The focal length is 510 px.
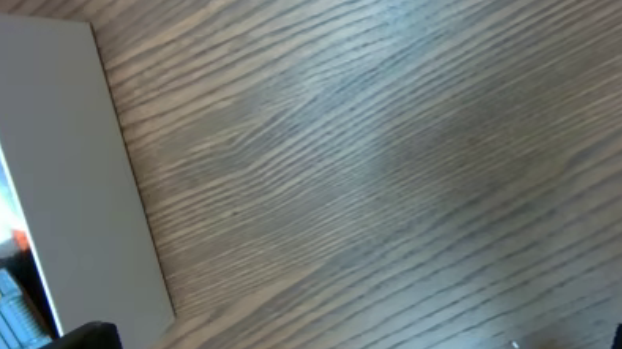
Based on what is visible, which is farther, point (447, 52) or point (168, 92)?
point (168, 92)

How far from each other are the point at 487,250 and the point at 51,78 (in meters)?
0.249

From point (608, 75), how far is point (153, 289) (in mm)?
287

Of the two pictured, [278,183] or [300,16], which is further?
[278,183]

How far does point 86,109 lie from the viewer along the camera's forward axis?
0.951ft

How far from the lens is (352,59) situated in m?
0.282

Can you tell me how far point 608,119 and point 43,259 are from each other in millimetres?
283

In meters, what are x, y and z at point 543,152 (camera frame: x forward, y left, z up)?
(0.269, -0.127, 0.012)

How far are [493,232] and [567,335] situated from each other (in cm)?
7.5

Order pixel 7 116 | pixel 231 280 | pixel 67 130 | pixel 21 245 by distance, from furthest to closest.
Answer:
pixel 231 280, pixel 21 245, pixel 67 130, pixel 7 116

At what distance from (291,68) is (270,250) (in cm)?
11.0

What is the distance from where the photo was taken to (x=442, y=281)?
0.971 feet

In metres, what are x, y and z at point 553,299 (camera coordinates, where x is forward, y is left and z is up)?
(0.283, -0.139, -0.072)

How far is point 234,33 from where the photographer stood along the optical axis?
11.61 inches

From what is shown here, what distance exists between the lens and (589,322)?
0.922 feet

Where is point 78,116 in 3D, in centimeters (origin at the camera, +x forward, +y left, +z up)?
(28.2, 12.3, 3.1)

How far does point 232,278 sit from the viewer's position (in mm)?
327

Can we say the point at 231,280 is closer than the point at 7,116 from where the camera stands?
No

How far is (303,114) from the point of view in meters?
0.295

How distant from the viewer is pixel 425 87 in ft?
0.907

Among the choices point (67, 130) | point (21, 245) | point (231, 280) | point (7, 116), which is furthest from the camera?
point (231, 280)

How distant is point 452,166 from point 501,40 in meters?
0.073

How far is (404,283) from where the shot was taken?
11.87 inches
